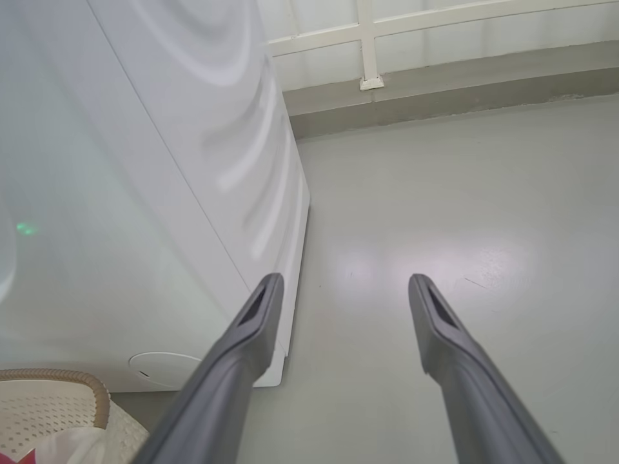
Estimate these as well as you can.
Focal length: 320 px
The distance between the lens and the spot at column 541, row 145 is 70.4 centimeters.
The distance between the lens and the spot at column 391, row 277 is 52.1 centimeters.
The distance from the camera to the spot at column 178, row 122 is 26.1 centimeters.
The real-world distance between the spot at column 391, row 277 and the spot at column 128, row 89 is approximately 43.0 centimeters.
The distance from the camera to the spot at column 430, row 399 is 36.1 centimeters.
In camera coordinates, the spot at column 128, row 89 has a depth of 21.1 centimeters.
